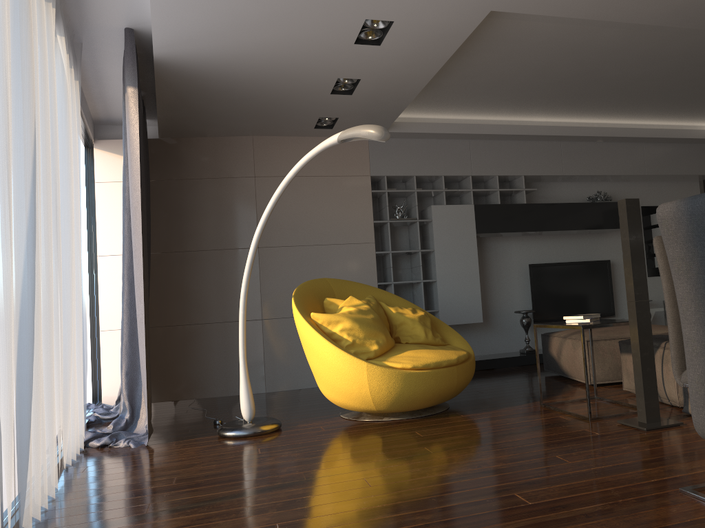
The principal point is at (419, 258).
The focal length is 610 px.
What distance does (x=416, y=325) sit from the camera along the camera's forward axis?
4577 mm

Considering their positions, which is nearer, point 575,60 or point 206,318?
point 575,60

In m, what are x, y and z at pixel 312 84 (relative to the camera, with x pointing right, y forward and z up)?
(-0.82, 4.68, 1.35)

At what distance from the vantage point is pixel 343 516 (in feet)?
7.34

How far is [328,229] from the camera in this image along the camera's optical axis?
608cm

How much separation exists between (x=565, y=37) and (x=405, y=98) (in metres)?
1.39

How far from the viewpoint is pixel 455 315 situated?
21.0 ft

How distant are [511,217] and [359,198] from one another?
5.64 ft

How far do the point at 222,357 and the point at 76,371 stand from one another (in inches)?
86.7

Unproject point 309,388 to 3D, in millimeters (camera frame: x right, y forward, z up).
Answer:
(-1067, 5888, -1267)

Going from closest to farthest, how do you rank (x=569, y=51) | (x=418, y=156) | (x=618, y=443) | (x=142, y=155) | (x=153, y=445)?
1. (x=618, y=443)
2. (x=153, y=445)
3. (x=142, y=155)
4. (x=569, y=51)
5. (x=418, y=156)

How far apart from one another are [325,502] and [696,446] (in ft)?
5.71

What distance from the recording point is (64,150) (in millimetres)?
3339

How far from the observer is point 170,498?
2.61 m

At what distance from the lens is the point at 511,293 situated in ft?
23.1

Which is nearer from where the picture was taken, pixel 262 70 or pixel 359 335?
pixel 359 335

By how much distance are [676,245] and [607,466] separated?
1576 mm

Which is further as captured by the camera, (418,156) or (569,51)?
(418,156)

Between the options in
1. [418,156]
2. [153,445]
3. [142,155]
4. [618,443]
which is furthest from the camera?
[418,156]

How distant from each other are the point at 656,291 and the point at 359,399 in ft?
17.0

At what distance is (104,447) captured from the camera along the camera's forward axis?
376 centimetres

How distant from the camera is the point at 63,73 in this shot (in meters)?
3.38

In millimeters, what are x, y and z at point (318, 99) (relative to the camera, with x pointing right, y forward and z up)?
(-835, 5033, 1320)
